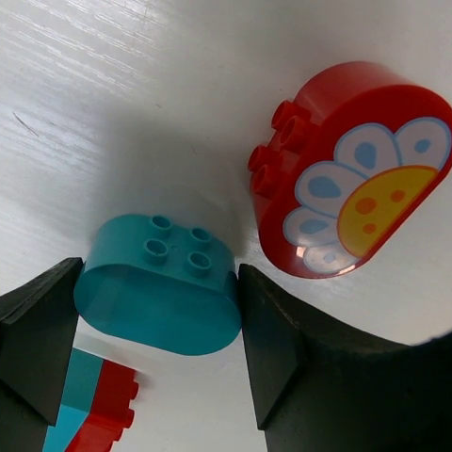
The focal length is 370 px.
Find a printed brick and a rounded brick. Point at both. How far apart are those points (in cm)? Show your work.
Printed brick: pixel (353, 169), depth ≈ 9.9 cm
Rounded brick: pixel (157, 283), depth ≈ 12.7 cm
Difference in the image plane ≈ 6.4 cm
Depth difference = 12.7 − 9.9 = 2.8 cm
Straight-line distance = √(difference in the image plane² + depth difference²) = √(6.4² + 2.8²) = 7.0 cm
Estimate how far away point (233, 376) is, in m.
0.203
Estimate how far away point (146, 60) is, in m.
0.118
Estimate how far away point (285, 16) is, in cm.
10.8
